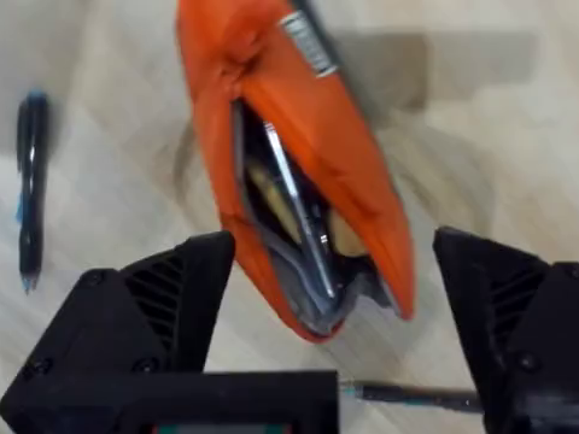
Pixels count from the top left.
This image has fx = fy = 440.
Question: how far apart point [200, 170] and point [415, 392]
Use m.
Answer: about 0.253 metres

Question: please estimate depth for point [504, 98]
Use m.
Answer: about 0.280 metres

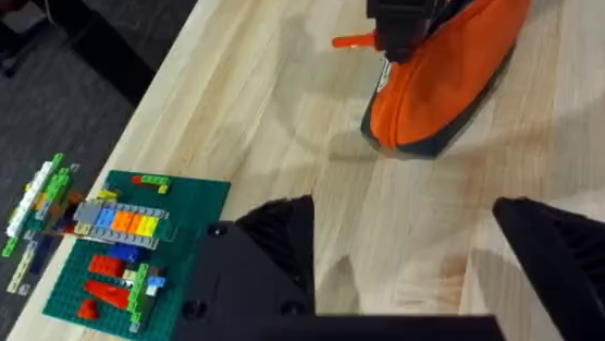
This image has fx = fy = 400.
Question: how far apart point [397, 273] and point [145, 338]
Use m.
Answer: about 0.228 metres

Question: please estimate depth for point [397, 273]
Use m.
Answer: about 0.313 metres

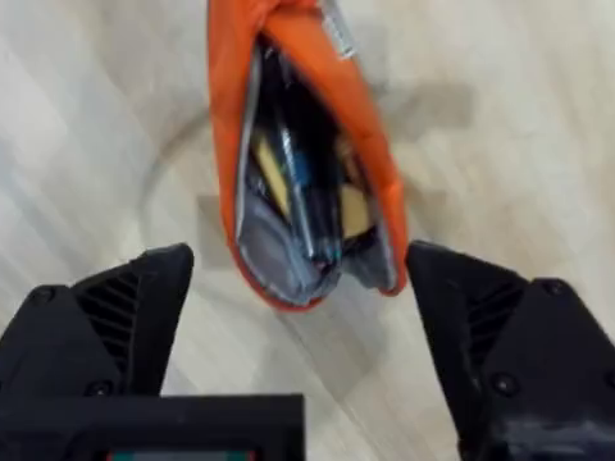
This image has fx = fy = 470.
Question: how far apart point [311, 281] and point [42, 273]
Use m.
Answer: about 0.213 metres

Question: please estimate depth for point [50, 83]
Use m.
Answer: about 0.320 metres

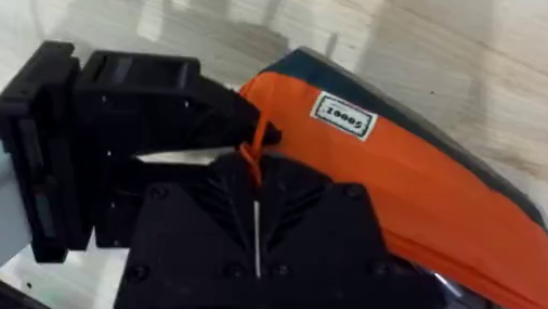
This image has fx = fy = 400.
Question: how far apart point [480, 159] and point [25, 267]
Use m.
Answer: about 0.480 metres

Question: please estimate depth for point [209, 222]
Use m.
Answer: about 0.129 metres

